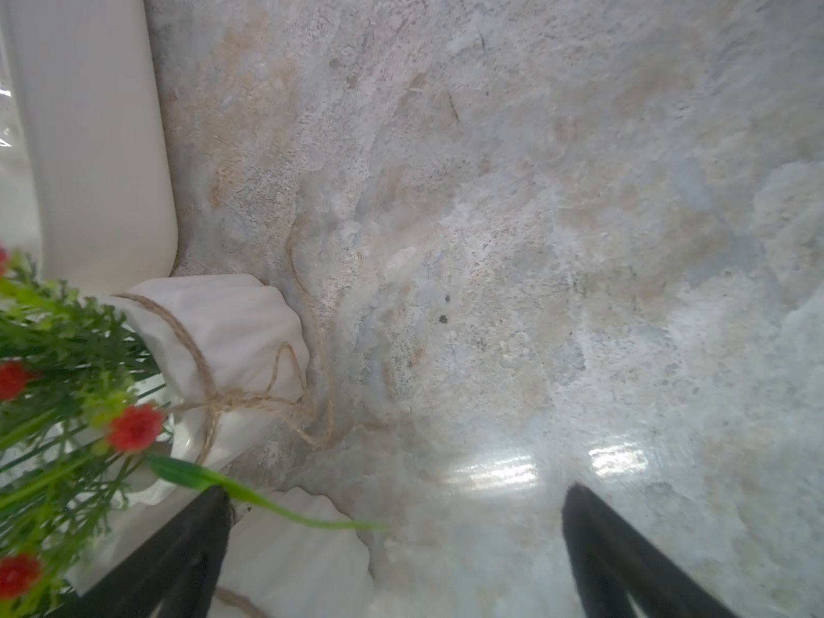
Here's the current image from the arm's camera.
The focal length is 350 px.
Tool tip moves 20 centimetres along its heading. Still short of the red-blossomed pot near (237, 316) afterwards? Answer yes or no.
no

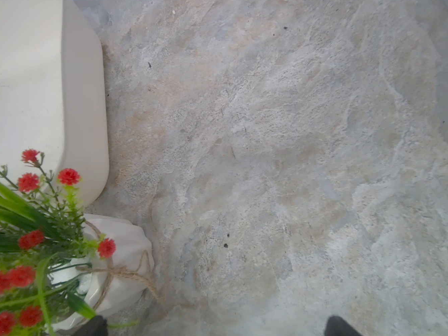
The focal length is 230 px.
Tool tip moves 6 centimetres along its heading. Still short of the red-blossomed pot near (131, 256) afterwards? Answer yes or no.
yes

